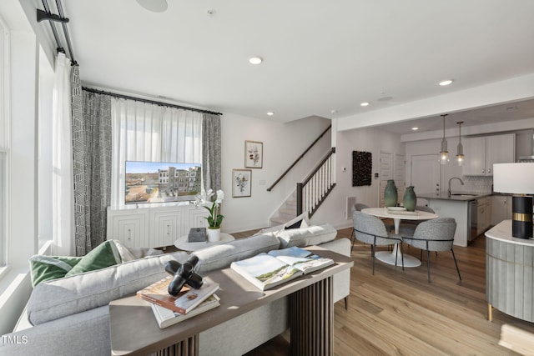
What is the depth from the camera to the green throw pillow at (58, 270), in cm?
118.3
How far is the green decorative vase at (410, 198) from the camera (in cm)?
336.5
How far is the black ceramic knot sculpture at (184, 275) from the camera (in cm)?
95.1
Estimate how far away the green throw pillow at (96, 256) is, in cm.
130.7
